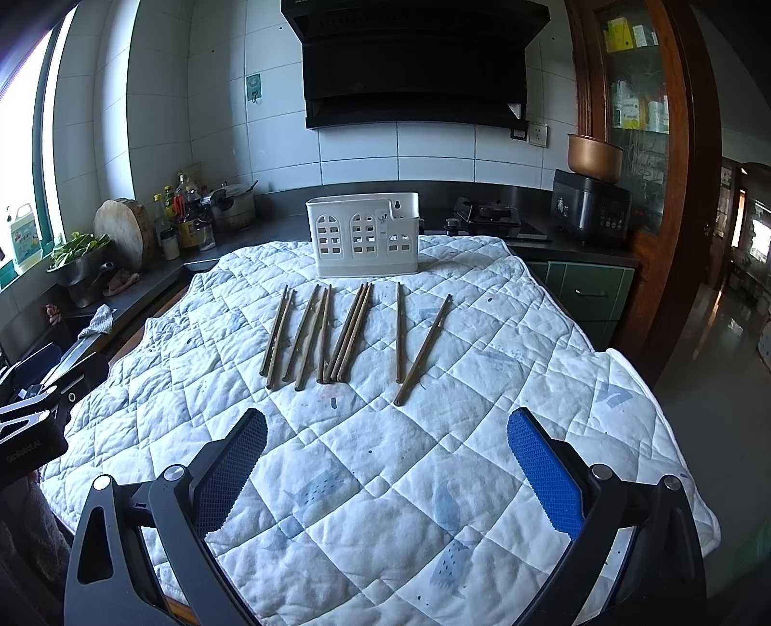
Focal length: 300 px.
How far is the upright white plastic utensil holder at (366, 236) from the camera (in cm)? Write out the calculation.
Real size ~ 18.6 cm
Edges: (311, 238), (417, 233)
Apparent size = sqrt((417 - 311)**2 + (238 - 233)**2) = 106 px
Distance from the camera = focal length * real size / apparent size = 300 * 18.6 / 106 = 52.6 cm
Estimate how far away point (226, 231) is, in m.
1.049
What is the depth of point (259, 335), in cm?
38.4
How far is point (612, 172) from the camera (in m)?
0.675
